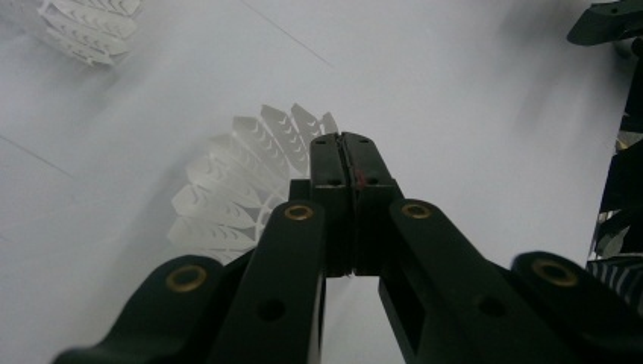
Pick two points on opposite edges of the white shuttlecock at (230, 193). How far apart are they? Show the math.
Physical size ≈ 8.8 cm
Opposite edges: (188, 249), (297, 105)
Apparent size = sqrt((297 - 188)^2 + (249 - 105)^2) = 181 px
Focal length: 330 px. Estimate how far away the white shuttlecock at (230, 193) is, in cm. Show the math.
Depth = focal length * physical size / apparent size = 330 * 8.8 / 181 = 16.0 cm
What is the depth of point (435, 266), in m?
0.062
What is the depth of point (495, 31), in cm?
23.2
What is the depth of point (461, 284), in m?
0.057
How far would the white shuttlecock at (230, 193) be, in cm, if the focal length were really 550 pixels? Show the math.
Depth = focal length * physical size / apparent size = 550 * 8.8 / 181 = 26.7 cm
